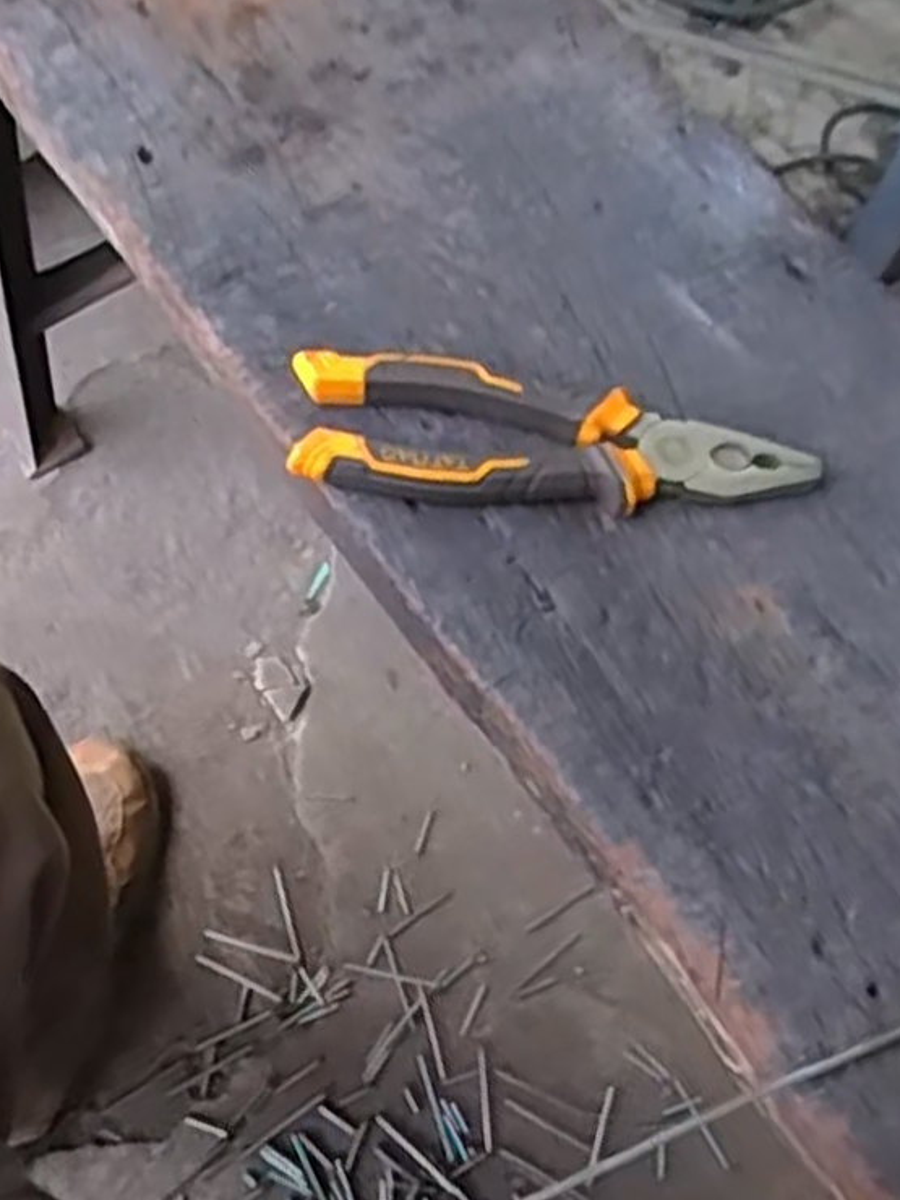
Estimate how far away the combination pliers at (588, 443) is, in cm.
43.8
